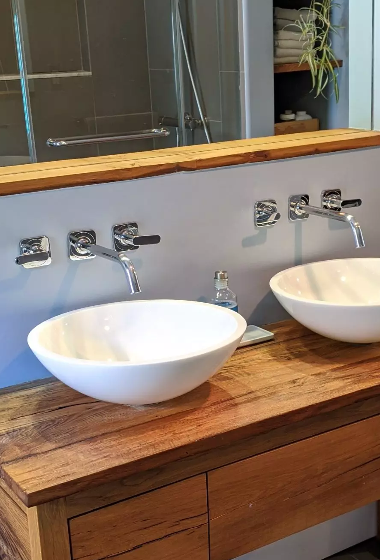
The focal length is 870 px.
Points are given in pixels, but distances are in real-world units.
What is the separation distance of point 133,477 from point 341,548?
1.11m

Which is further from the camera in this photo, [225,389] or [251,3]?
[251,3]

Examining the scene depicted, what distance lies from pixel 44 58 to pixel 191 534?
3.75 feet

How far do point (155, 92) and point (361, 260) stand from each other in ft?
2.15

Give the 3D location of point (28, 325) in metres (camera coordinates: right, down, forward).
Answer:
(-0.33, 0.09, 1.77)

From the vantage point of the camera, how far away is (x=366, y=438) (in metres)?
1.70

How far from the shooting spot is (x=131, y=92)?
2.13 meters

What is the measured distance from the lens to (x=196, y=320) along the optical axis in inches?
68.6

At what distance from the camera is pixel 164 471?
1458 mm

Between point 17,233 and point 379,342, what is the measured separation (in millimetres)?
795

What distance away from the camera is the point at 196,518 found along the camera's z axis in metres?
1.52

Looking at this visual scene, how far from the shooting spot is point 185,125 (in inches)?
84.8

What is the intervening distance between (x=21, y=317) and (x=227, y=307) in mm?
453

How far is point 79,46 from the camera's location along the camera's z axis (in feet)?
6.80

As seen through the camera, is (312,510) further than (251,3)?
No

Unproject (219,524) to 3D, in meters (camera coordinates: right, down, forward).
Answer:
(0.05, 0.44, 1.55)

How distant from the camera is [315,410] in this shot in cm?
158

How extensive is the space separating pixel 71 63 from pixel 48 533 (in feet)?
3.76

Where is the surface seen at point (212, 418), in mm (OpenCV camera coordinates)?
(39, 246, 1524)

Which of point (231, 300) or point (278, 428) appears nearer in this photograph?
point (278, 428)

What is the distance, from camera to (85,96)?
208cm
